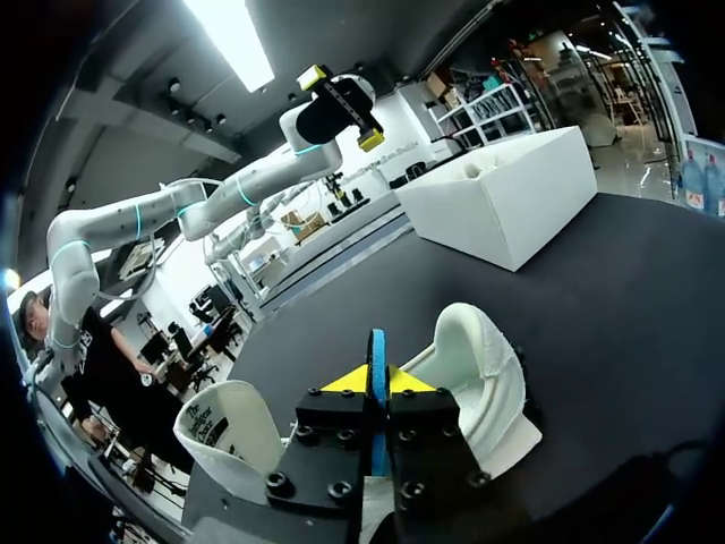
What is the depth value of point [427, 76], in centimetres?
357 cm.

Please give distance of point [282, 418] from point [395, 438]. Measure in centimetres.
31 cm.

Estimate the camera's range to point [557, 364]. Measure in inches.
6 in.

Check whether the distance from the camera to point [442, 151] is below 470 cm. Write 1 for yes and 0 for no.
1

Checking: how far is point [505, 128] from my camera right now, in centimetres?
302 cm.

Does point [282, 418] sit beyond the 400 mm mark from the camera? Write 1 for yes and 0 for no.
0

